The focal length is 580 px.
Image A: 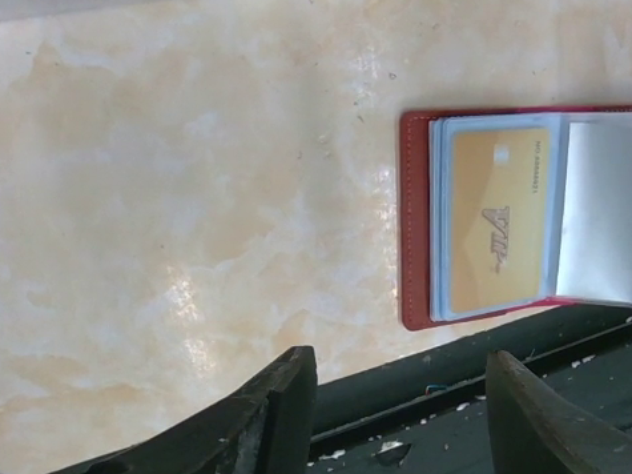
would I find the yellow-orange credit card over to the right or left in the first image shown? right
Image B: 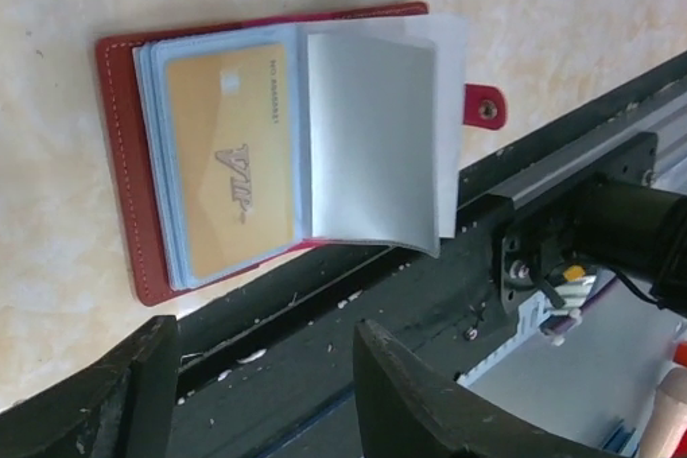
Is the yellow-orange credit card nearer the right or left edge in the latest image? left
